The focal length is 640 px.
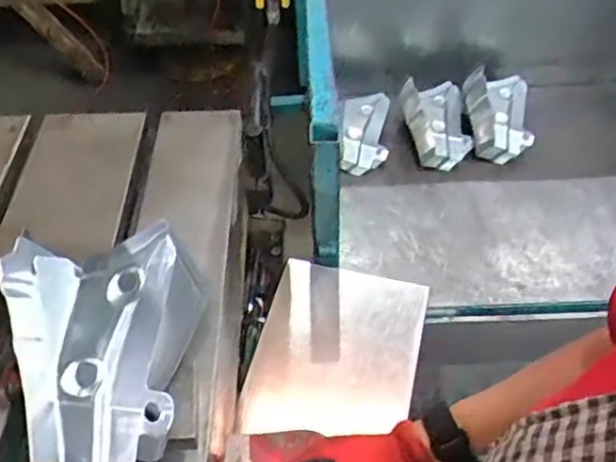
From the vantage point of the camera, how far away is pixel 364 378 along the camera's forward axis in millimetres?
918

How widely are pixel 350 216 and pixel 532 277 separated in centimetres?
36.8

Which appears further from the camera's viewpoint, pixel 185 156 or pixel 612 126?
pixel 612 126

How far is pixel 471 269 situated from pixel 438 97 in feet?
1.388

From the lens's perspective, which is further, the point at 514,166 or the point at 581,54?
the point at 581,54

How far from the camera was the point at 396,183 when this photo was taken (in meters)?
1.343

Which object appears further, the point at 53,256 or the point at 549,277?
the point at 549,277

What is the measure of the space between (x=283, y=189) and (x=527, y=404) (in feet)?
2.146

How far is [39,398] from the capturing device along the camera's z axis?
537 millimetres

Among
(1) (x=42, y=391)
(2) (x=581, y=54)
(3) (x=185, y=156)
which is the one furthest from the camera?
(2) (x=581, y=54)

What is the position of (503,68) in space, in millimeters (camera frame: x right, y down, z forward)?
(439, -365, 1429)

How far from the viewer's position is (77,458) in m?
0.542

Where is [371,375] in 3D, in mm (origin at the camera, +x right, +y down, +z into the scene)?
(91, 208, 915)

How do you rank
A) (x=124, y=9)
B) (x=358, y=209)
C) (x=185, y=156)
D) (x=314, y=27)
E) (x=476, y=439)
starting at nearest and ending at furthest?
(x=476, y=439)
(x=185, y=156)
(x=314, y=27)
(x=358, y=209)
(x=124, y=9)

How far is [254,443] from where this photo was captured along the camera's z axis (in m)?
0.586

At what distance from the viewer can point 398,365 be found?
0.902 metres

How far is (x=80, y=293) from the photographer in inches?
23.44

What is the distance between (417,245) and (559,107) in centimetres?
49.4

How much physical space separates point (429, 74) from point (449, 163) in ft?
0.703

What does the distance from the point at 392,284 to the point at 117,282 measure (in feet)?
1.572

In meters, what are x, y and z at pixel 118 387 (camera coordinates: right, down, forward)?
(-0.162, 0.133, 0.544)

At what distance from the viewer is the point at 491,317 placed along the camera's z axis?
1110mm

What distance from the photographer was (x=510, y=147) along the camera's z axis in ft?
4.350
